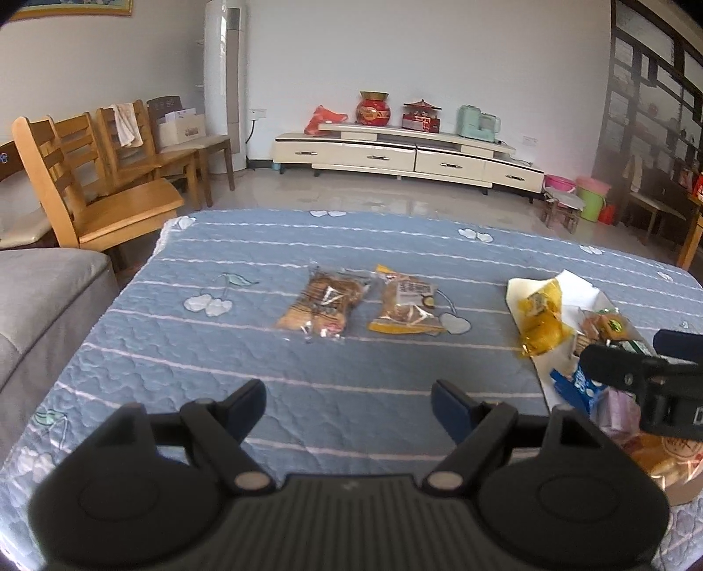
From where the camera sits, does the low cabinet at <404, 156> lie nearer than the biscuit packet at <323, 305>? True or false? false
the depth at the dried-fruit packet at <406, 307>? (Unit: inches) 12 in
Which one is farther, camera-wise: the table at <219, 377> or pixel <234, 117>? pixel <234, 117>
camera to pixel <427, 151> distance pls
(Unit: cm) 226 cm
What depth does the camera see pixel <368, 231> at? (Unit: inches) 21 in
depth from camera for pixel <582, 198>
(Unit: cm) 224 cm
